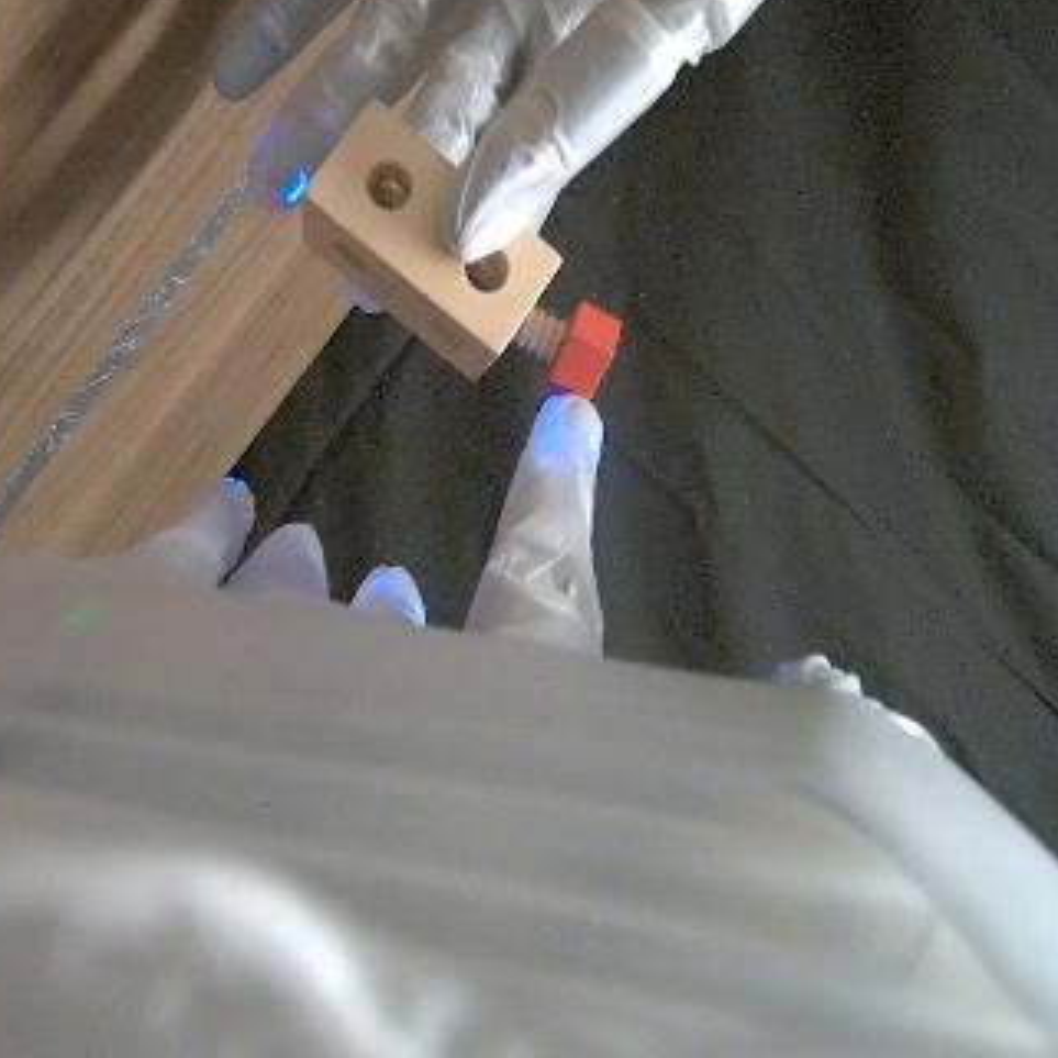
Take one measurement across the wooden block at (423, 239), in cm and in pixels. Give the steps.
Real size ≈ 5.7 cm
Edges: (327, 160), (520, 320)
Apparent size = √((520 − 327)² + (320 − 160)²) = 251 px
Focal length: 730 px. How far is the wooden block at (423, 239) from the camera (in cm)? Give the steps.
Depth = focal length × real size / apparent size = 730 × 5.7 / 251 = 16.6 cm
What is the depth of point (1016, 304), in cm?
64.4
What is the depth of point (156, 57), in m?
0.245
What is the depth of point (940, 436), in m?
0.631
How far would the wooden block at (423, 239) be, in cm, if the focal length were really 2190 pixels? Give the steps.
Depth = focal length × real size / apparent size = 2190 × 5.7 / 251 = 49.7 cm
